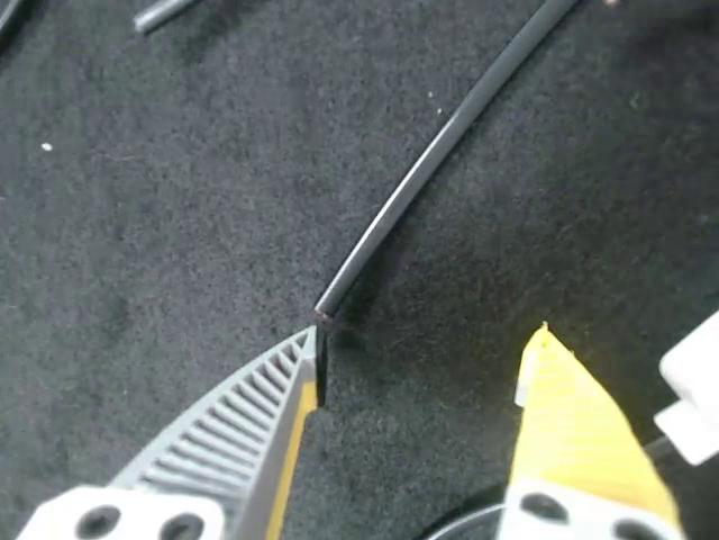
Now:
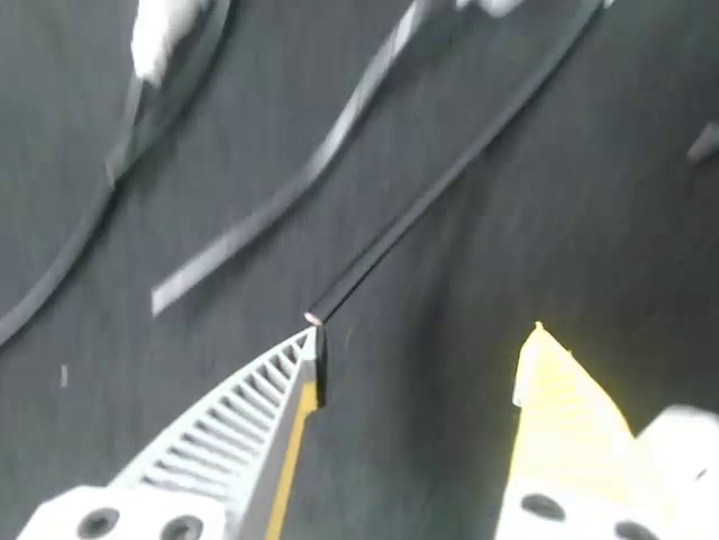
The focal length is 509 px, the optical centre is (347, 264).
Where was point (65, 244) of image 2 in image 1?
out of view
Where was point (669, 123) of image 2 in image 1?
out of view
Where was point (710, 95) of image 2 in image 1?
out of view
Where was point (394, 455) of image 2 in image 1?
[498, 259]
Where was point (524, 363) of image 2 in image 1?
on the gripper
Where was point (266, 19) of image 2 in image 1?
out of view
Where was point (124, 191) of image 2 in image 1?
out of view
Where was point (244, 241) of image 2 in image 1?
out of view
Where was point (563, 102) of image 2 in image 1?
out of view
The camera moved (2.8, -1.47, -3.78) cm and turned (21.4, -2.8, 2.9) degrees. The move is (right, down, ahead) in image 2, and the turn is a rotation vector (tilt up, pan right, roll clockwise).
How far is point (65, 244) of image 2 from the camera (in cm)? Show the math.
Same point in image 1: out of view, so can't triangulate
Depth ≈ 18.6 cm
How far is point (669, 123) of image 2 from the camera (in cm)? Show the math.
Same point in image 1: out of view, so can't triangulate
Depth ≈ 14.6 cm
